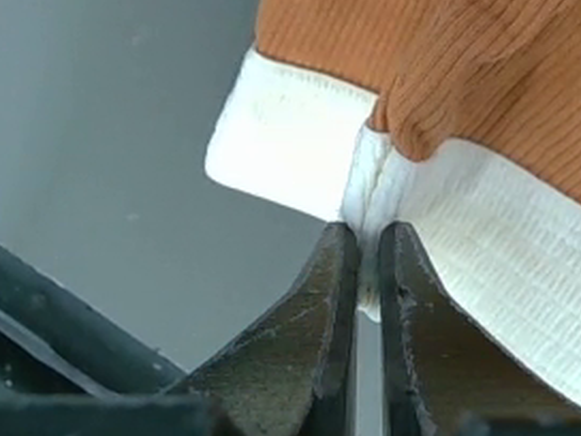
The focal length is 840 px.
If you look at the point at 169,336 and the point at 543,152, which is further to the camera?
the point at 169,336

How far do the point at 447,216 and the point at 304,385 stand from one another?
0.074 metres

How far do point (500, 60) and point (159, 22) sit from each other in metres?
0.095

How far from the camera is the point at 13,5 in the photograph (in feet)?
0.685

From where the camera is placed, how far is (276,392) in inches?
3.17

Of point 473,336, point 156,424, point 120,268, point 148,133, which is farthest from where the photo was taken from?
point 120,268

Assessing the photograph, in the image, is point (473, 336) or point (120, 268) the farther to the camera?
point (120, 268)

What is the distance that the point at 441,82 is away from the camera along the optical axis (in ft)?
0.415

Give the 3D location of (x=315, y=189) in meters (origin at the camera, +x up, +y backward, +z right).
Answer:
(0.007, -0.191, 0.006)

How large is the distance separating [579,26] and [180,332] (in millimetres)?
141

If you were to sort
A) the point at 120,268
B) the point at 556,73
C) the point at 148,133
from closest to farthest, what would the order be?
the point at 556,73 → the point at 148,133 → the point at 120,268

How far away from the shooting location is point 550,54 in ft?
0.446

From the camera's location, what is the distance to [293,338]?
9.5 centimetres

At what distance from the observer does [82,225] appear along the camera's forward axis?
0.754ft

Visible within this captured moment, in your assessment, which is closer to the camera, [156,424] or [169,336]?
[156,424]

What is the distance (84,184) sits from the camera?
0.735ft

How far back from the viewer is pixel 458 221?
15.0cm

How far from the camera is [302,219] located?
8.12 inches

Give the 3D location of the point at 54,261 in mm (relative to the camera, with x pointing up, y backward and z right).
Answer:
(-11, -238, -63)

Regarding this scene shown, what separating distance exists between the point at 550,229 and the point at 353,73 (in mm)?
53

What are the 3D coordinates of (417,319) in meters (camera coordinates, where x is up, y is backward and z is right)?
(-0.012, -0.100, 0.015)

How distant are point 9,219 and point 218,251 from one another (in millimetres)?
61
